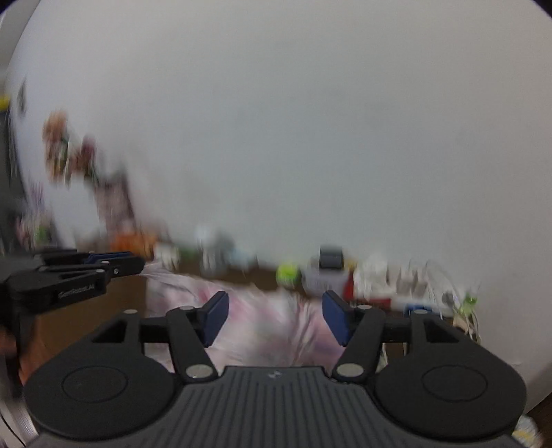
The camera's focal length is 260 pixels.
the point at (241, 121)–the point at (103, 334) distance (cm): 58.0
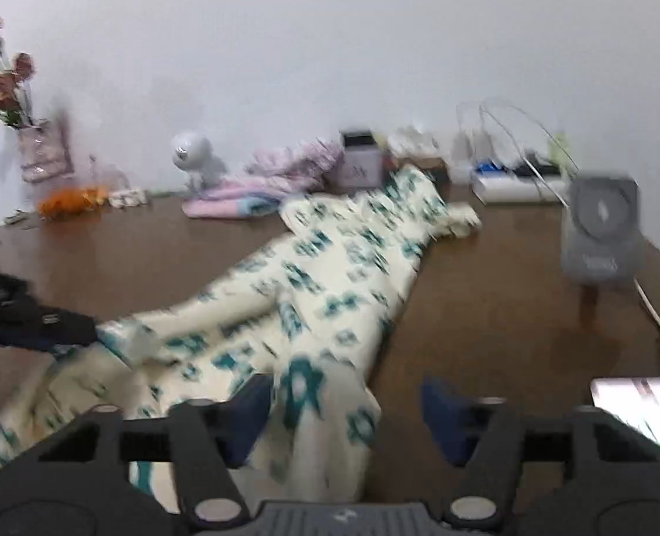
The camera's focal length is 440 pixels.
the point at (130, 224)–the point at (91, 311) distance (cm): 35.7
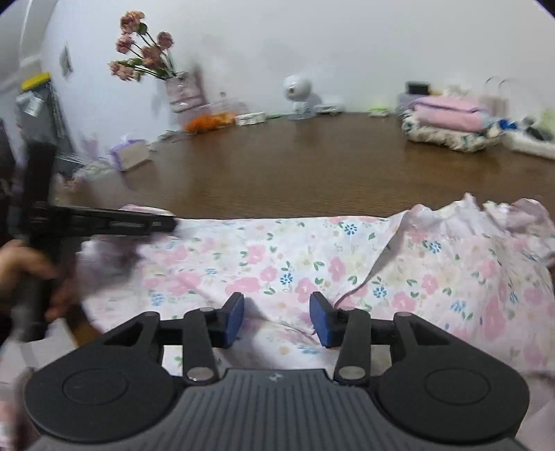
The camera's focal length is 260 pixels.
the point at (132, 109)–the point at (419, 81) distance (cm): 144.4
